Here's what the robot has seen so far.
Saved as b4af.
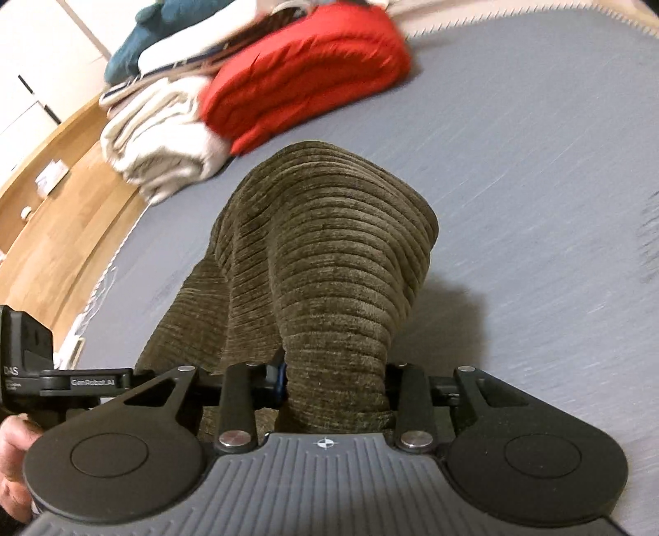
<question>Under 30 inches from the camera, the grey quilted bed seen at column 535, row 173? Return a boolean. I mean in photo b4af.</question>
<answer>True</answer>
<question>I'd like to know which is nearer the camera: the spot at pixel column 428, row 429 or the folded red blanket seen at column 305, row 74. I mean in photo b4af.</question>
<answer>The spot at pixel column 428, row 429</answer>
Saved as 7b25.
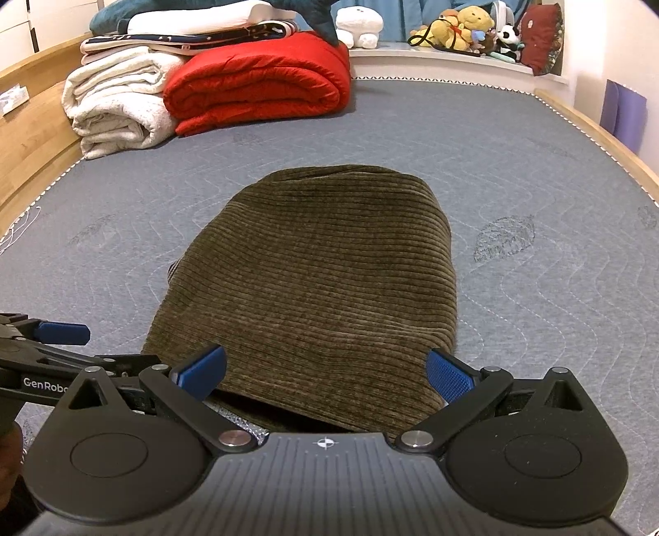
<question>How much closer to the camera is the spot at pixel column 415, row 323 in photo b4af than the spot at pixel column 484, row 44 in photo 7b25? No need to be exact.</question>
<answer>29 inches</answer>
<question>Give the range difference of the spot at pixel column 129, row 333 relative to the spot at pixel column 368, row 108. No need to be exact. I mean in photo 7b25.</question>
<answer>Around -20 inches</answer>
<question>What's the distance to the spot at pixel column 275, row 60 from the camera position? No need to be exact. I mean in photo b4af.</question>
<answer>Around 23 inches</answer>
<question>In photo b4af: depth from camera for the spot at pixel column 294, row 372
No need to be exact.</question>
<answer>Around 4 inches</answer>
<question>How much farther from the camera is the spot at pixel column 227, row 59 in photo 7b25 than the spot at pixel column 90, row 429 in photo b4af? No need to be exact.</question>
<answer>25 inches</answer>
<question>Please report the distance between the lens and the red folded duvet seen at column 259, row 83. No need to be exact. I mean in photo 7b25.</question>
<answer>Around 29 inches</answer>
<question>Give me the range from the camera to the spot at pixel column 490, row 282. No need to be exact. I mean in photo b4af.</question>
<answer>Around 10 inches</answer>
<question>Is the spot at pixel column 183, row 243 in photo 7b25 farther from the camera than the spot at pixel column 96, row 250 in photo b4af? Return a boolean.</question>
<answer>False</answer>
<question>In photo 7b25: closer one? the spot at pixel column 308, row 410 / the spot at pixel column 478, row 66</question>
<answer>The spot at pixel column 308, row 410</answer>
